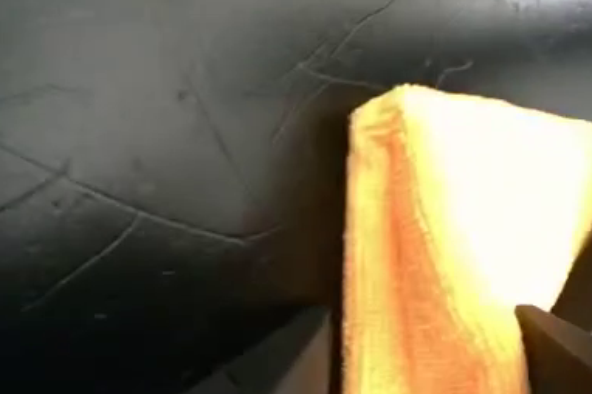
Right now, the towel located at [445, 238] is 0.9 inches from the gripper tips.
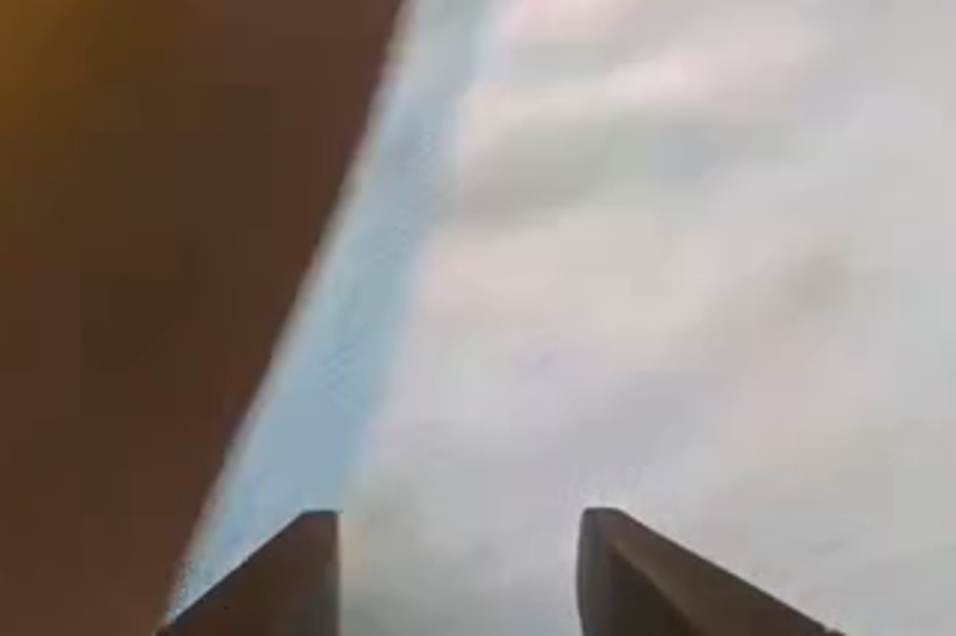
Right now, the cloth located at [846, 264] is 3.6 inches from the gripper tips.
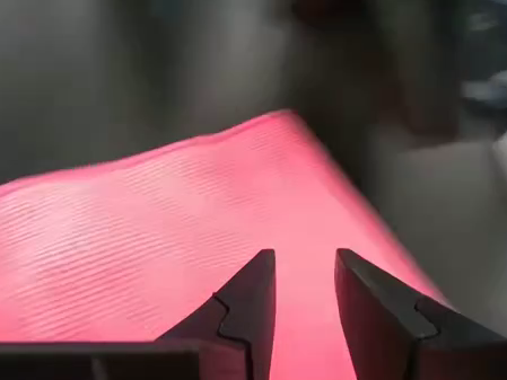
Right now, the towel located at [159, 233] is 3.3 inches from the gripper tips.
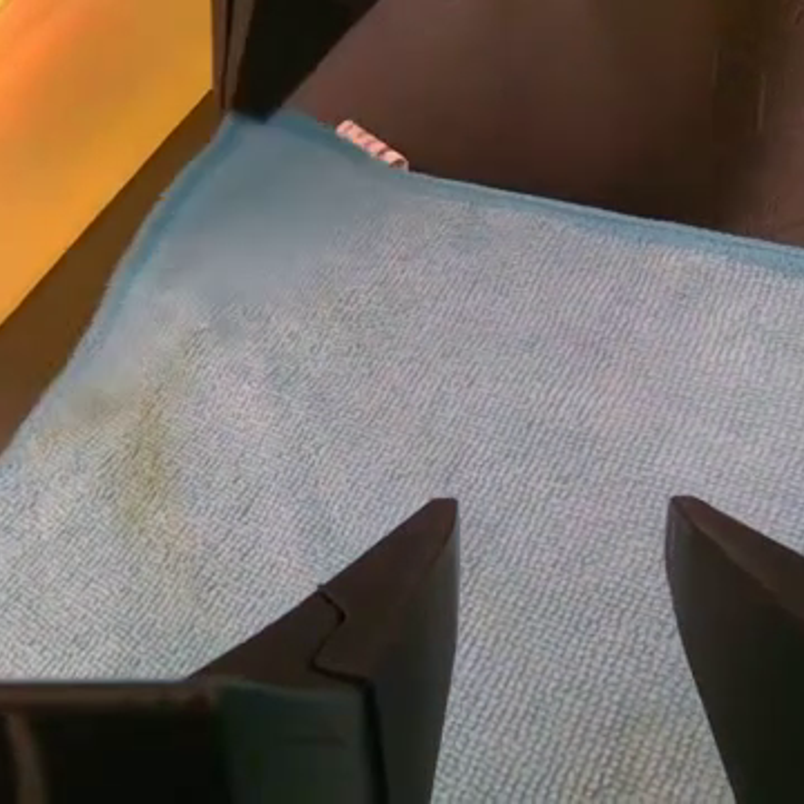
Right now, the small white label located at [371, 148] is 7.5 inches from the gripper tips.
